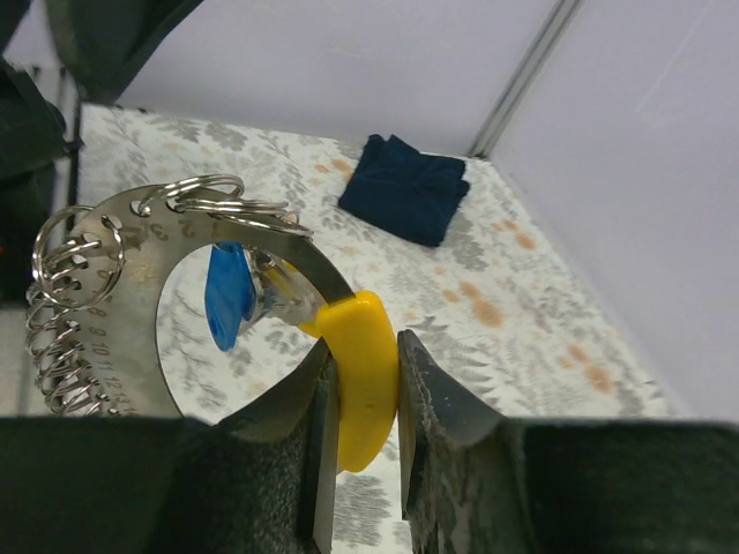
Compute the depth of the spot at pixel column 217, row 140 in camera coordinates. A rough figure will do.

25 inches, roughly.

Compute the depth of the spot at pixel column 34, row 40 in camera coordinates. A rough figure will do.

23 inches, roughly.

Compute the depth of the spot at pixel column 553, row 143 in camera coordinates. A rough figure will do.

32 inches, roughly.

Compute the depth of the spot at pixel column 183, row 68 in camera coordinates. A rough figure will do.

26 inches, roughly.

Compute the depth of the spot at pixel column 512, row 328 in camera coordinates. A rough figure will do.

24 inches, roughly.

